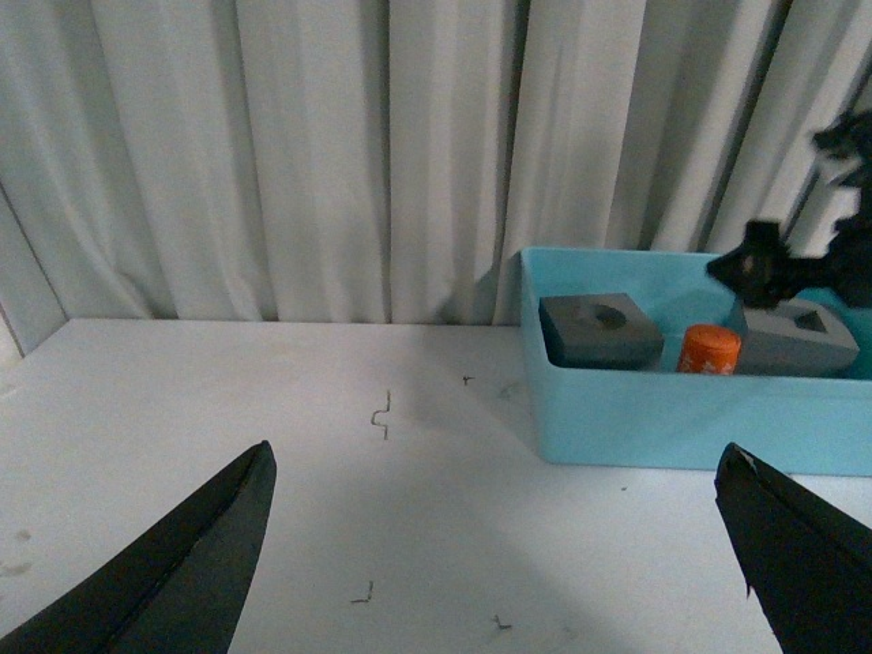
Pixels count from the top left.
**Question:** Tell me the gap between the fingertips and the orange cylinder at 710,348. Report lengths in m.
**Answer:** about 0.411 meters

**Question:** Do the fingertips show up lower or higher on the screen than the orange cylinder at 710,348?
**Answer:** lower

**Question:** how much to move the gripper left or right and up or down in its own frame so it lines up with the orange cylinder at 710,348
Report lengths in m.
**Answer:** 0.220 meters right / 0.165 meters down

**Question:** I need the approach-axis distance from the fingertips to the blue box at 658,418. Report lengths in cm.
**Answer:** about 25.5 centimeters

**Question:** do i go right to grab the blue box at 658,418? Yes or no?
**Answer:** yes

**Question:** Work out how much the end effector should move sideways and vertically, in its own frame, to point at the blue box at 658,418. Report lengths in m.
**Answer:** 0.165 meters right / 0.199 meters down

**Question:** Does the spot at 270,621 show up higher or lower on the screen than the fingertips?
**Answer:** lower

